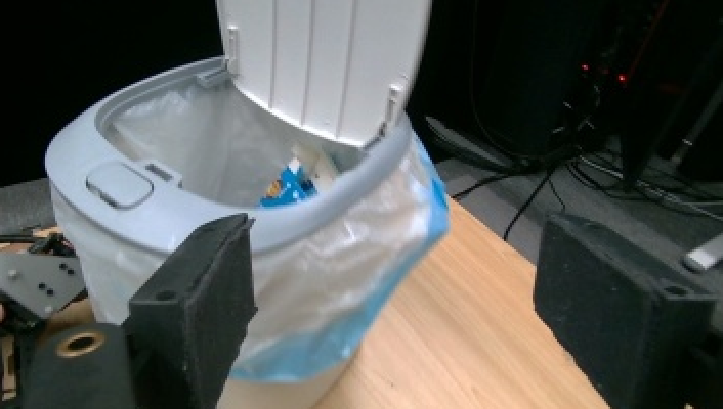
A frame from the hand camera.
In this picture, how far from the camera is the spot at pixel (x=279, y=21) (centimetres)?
30.8
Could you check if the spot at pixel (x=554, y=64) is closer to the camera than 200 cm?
yes
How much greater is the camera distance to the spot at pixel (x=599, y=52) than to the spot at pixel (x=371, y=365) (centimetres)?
135.0
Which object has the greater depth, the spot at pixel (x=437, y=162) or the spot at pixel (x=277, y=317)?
spot at pixel (x=437, y=162)
